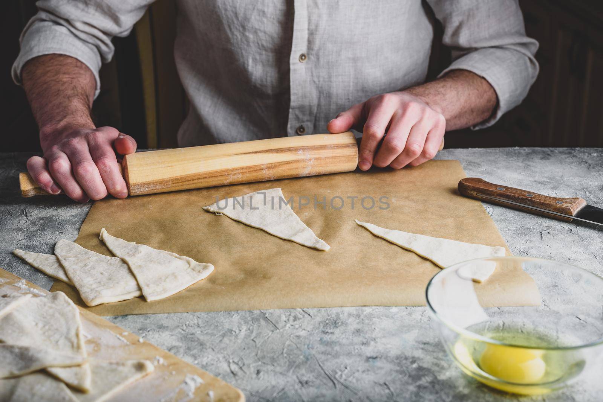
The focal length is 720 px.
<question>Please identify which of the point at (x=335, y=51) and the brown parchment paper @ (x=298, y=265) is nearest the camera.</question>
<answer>That would be the brown parchment paper @ (x=298, y=265).</answer>
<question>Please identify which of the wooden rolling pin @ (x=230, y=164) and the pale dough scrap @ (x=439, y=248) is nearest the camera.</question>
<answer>That would be the pale dough scrap.</answer>
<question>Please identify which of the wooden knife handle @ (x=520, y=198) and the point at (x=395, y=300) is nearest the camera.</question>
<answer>That would be the point at (x=395, y=300).</answer>
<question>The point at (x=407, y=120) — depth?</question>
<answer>The camera is 79.9 cm from the point at (x=407, y=120).</answer>
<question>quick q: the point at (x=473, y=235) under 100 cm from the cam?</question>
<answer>Yes</answer>
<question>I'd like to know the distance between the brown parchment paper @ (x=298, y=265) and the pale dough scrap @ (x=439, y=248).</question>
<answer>That's roughly 12.9 cm.</answer>
